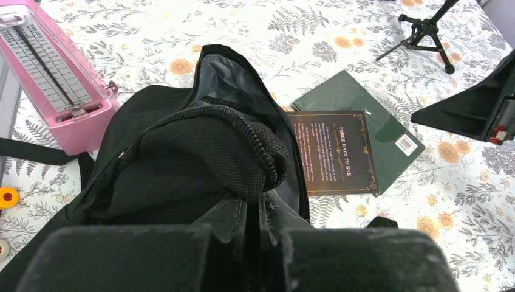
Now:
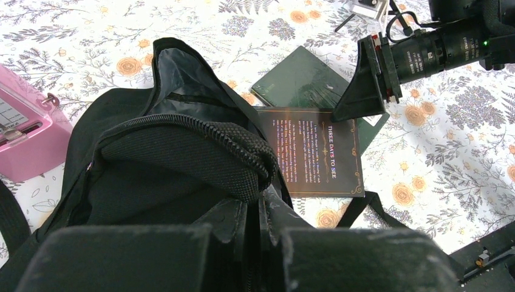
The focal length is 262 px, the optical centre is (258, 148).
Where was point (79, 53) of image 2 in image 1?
[139, 49]
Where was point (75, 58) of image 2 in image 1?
[135, 53]
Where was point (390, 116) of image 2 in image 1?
[424, 149]
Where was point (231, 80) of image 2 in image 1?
[272, 92]
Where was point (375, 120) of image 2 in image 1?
[409, 150]
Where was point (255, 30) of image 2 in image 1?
[299, 49]
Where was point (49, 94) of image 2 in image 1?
[111, 82]
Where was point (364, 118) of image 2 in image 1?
[396, 147]
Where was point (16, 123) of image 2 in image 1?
[83, 102]
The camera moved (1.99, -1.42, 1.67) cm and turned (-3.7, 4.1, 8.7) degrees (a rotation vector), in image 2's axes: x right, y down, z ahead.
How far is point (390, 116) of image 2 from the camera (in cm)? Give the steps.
Same point in image 1: (424, 149)
Lens distortion: small
Without the rotation = (424, 149) rotated by (3.7, -4.1, -8.7) degrees = (397, 110)
Parallax in x = 397 - 390 = 7 px, too small to triangulate
Depth by eye ≈ 49.5 cm
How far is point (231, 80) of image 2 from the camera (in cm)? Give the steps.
Same point in image 1: (272, 92)
Lens distortion: small
Without the rotation = (272, 92) rotated by (3.7, -4.1, -8.7) degrees = (243, 74)
Parallax in x = 243 - 231 = 12 px
Pixels from centre = 243 - 258 = -15 px
Depth = (focal length * move right - pixels from centre * move ahead) / parallax = (262 * 1.99 - (-15) * 1.67) / 12 = (521.38 - (-25.05)) / 12 = 546.43 / 12 = 45.5 cm
